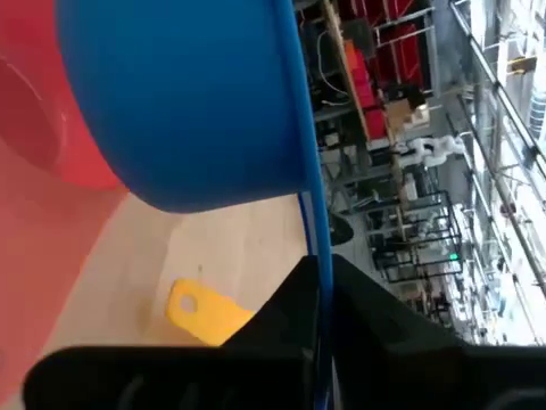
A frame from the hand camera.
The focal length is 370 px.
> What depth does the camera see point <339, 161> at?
392.7 cm
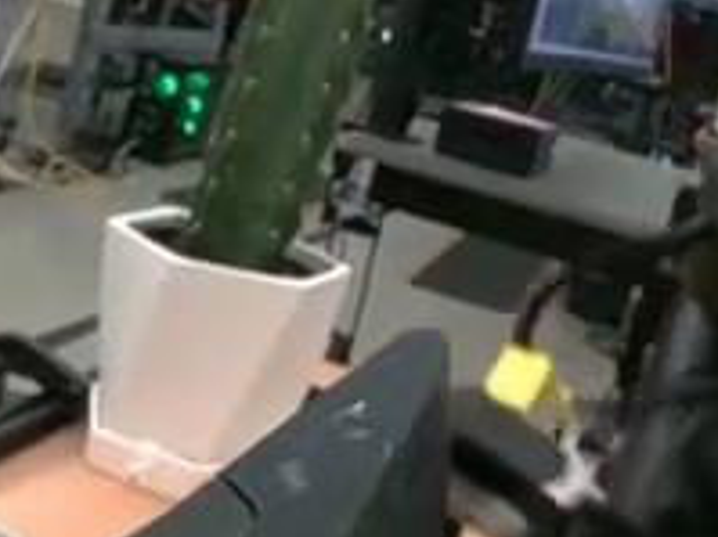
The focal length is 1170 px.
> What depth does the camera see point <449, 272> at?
389.8 cm
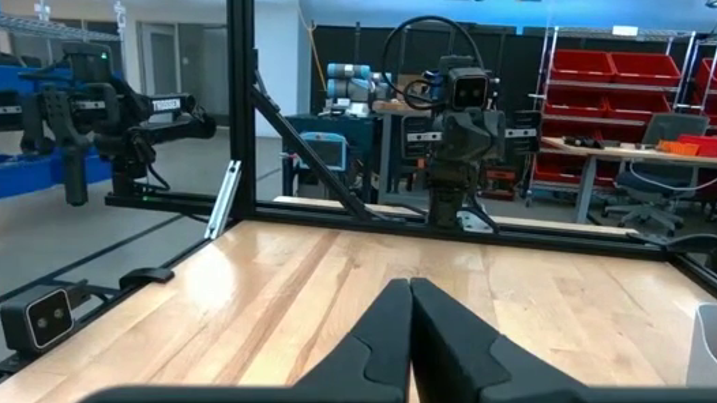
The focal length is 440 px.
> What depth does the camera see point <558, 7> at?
472.0 cm
